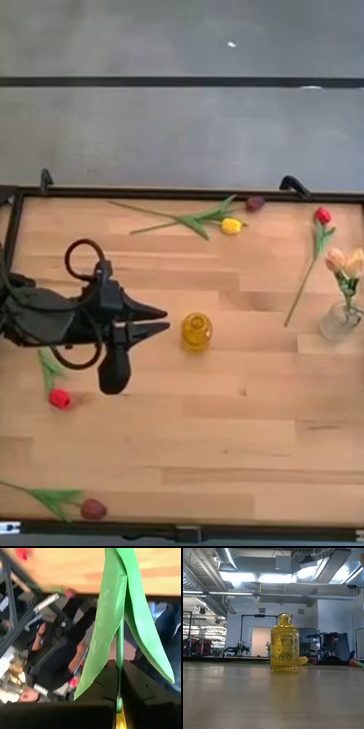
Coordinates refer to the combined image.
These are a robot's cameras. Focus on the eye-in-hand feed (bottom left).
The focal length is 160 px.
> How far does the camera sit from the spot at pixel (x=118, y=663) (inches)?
about 4 in
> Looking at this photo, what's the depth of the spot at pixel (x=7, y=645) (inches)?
about 31 in
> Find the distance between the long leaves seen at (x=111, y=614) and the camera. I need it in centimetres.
about 9 cm
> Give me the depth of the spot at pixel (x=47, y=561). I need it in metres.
about 0.62 m
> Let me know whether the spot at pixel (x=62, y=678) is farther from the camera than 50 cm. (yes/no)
yes
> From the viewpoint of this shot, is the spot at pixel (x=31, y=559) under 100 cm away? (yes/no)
yes
